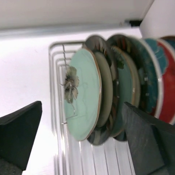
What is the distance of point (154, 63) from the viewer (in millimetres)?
225

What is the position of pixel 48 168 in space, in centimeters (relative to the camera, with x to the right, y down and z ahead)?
(-9.8, 20.3, 35.7)

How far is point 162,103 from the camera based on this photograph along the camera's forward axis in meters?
0.24

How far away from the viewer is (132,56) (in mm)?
252

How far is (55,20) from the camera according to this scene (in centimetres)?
48.1

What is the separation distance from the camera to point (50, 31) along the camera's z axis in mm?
495

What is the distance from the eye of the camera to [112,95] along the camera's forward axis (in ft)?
0.77

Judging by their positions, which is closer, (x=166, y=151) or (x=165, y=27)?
(x=166, y=151)

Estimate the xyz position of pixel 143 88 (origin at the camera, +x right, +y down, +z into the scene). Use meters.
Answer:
(0.090, 0.002, 0.230)

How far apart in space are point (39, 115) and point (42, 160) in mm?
278

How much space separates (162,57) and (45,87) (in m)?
0.31

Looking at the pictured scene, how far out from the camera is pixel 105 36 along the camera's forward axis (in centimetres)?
50.6

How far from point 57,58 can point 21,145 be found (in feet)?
1.26

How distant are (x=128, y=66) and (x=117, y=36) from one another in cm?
7.4

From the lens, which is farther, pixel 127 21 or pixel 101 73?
pixel 127 21

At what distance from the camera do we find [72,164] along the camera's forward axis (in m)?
0.36

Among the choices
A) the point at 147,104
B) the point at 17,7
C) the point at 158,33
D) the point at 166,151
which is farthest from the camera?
the point at 158,33

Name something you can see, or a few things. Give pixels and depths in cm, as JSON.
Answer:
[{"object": "mint green plate", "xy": [83, 99], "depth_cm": 29.4}]
